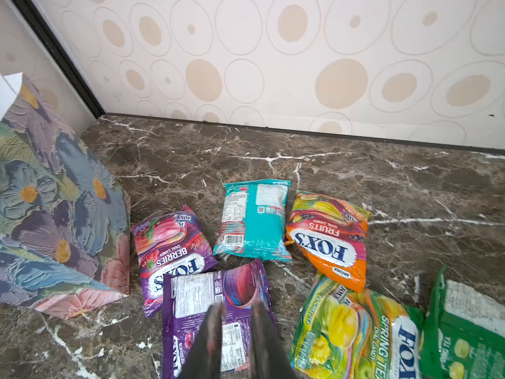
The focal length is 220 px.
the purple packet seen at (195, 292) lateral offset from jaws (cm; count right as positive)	-6
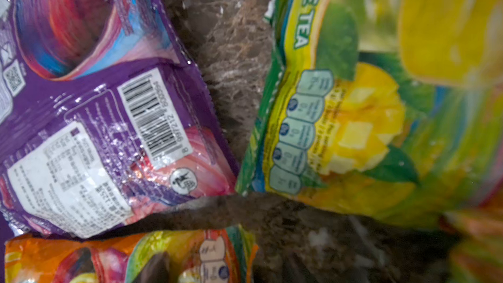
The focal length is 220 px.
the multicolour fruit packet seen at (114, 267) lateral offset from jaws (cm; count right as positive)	-5
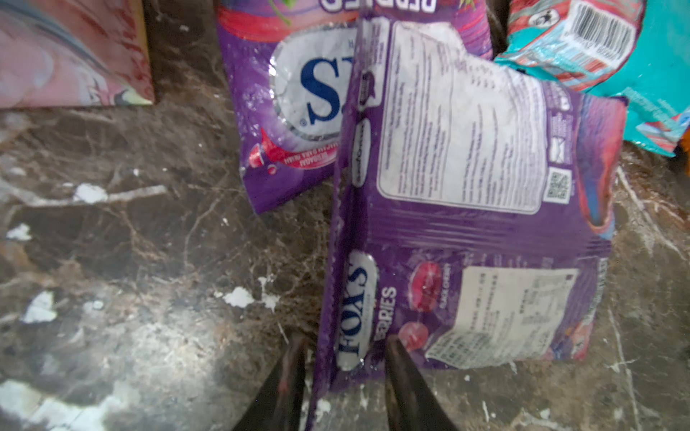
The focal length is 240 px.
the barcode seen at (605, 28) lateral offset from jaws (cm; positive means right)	+12
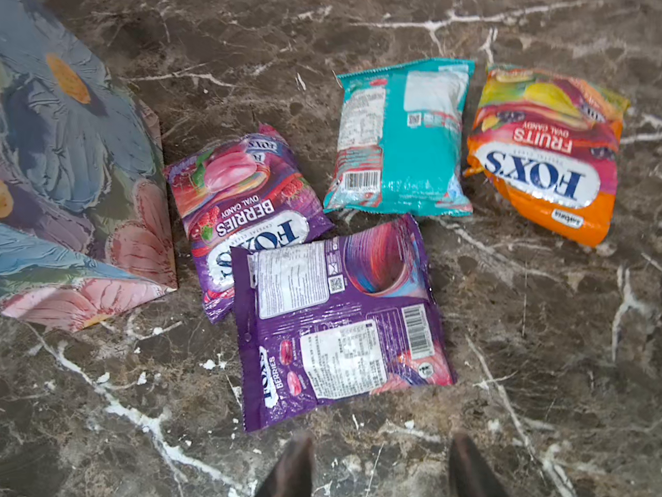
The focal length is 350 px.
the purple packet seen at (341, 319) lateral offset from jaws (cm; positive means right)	-3
